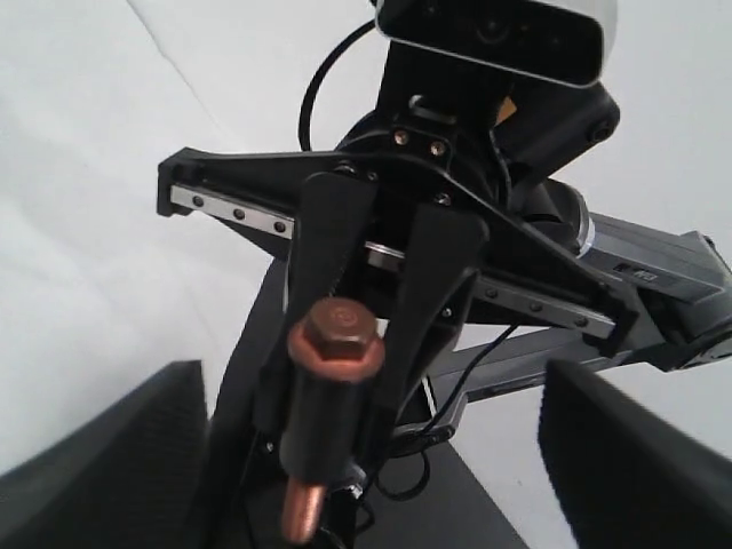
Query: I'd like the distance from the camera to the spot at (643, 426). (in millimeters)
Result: Approximately 88 millimetres
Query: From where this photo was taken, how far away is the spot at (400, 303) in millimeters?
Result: Approximately 170 millimetres
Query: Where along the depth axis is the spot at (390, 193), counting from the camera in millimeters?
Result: Approximately 200 millimetres
